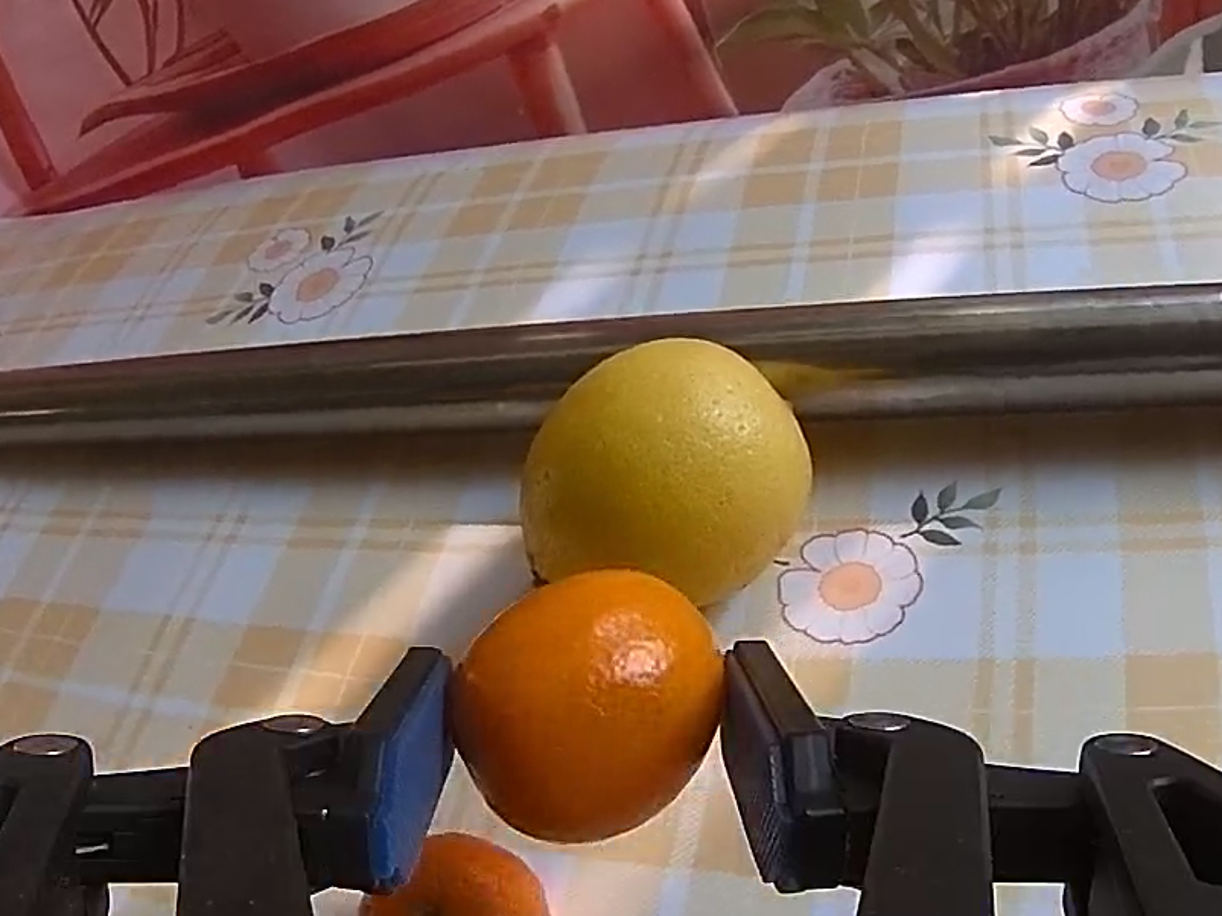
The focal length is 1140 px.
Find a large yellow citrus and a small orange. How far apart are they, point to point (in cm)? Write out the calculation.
Large yellow citrus: pixel (668, 466), depth ≈ 21.6 cm
Small orange: pixel (592, 691), depth ≈ 12.6 cm
Difference across the image ≈ 2.6 cm
Depth difference = 21.6 - 12.6 = 9.0 cm
Straight-line distance = √(difference across the image² + depth difference²) = √(2.6² + 9.0²) = 9.4 cm
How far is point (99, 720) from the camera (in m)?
0.272
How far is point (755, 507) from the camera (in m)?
0.218
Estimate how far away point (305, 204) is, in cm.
43.9
